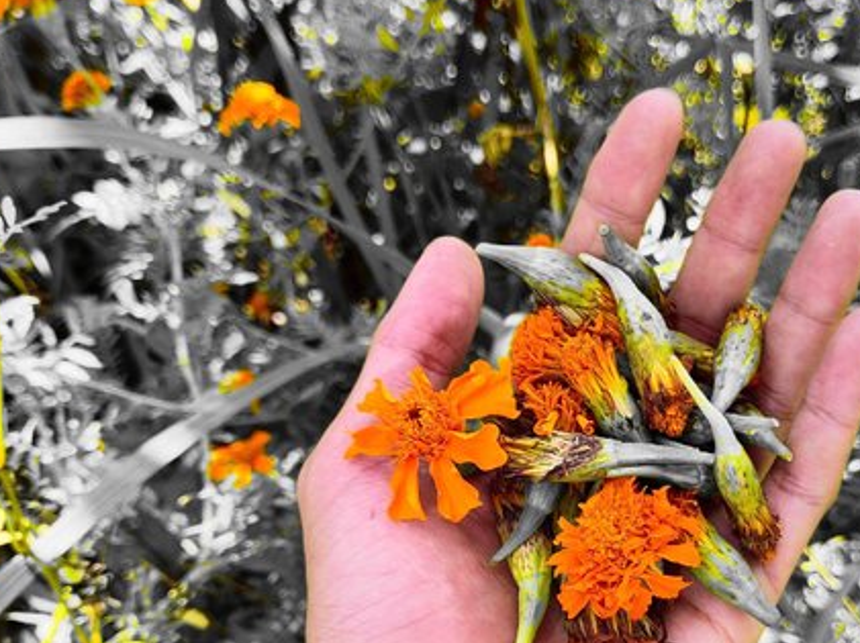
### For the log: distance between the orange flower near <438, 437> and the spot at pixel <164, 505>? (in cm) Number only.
14

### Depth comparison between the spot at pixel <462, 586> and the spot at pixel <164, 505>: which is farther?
spot at pixel <164, 505>

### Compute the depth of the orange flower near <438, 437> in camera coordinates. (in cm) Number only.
31

